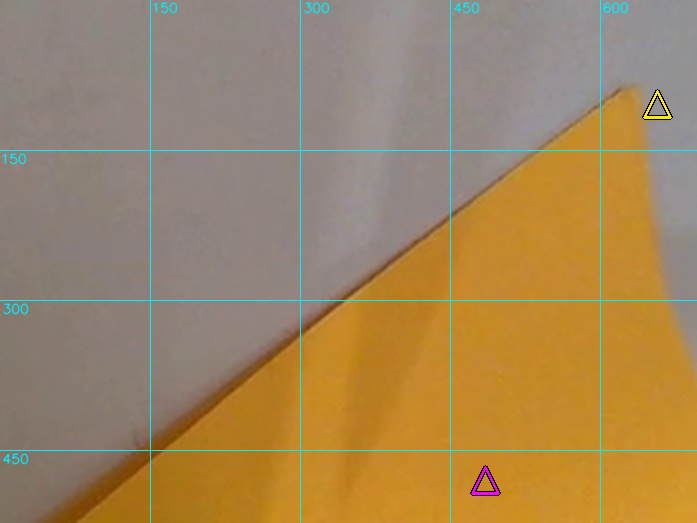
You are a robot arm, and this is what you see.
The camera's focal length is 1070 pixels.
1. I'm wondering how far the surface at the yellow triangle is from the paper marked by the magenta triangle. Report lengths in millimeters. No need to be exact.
48 mm
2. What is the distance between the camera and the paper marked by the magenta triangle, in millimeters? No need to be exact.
116 mm
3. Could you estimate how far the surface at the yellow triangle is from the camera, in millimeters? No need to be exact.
130 mm
